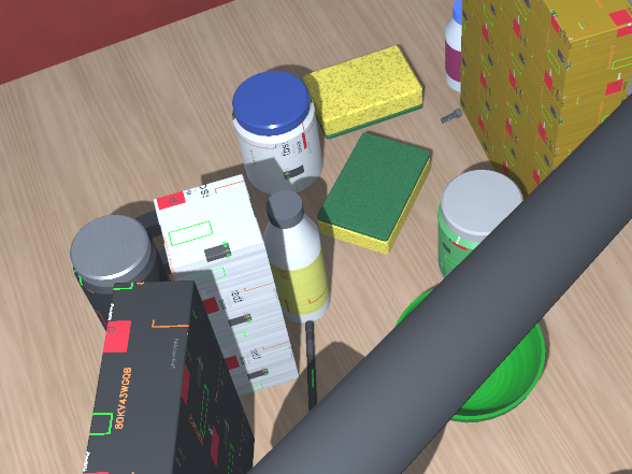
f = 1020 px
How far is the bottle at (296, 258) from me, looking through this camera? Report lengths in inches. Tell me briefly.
Somewhere near 33.9in.
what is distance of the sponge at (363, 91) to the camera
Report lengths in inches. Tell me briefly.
I'd say 41.8in.
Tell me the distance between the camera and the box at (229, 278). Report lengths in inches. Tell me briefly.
It's about 30.1in away.
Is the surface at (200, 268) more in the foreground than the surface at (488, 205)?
Yes
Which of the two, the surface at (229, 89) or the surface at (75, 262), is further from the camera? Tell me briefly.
That's the surface at (229, 89).
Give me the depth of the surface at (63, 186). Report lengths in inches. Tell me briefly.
It's roughly 42.2in from the lens.
